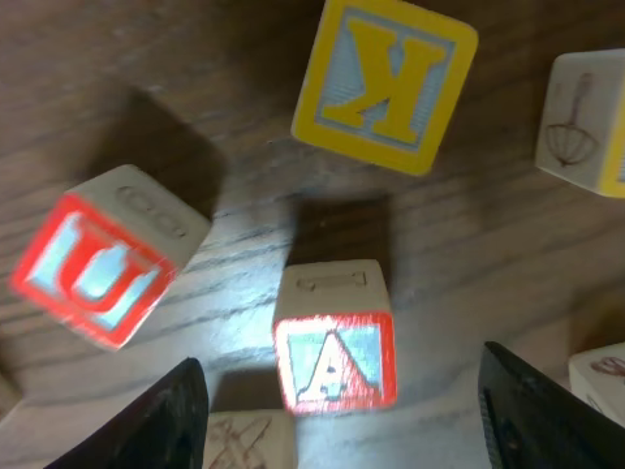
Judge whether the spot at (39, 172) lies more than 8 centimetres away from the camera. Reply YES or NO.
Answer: YES
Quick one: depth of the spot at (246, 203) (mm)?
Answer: 123 millimetres
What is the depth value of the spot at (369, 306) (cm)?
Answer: 10 centimetres
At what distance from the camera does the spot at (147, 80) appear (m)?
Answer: 0.11 metres
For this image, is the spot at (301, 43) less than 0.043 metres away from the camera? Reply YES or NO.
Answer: NO
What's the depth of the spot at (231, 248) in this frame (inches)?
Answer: 5 inches
